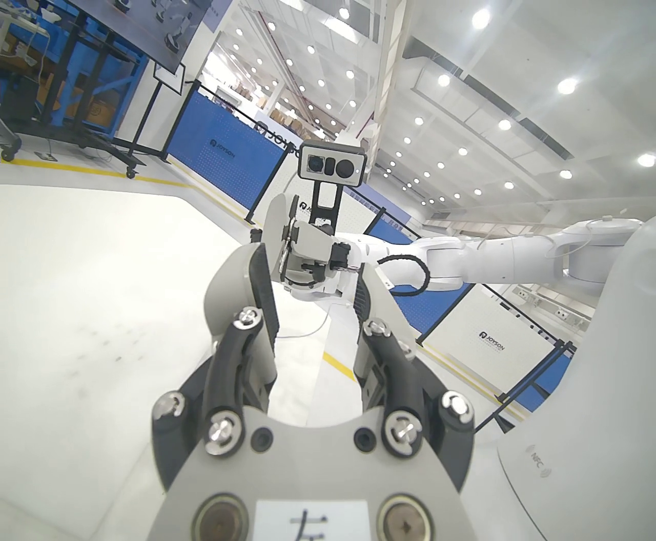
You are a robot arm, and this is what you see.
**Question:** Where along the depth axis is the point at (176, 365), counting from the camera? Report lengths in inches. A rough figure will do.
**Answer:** 12

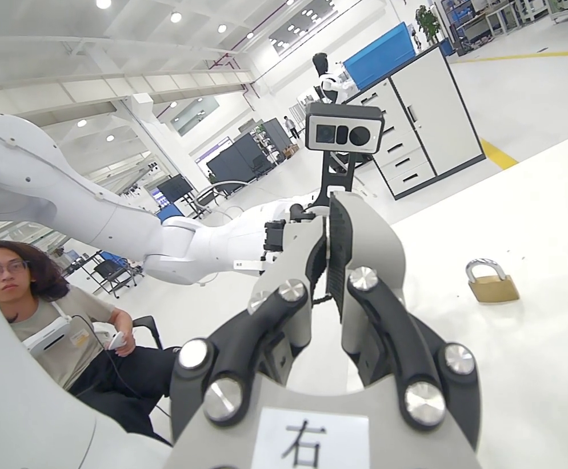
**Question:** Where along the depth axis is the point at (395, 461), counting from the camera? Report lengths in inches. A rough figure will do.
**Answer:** 2

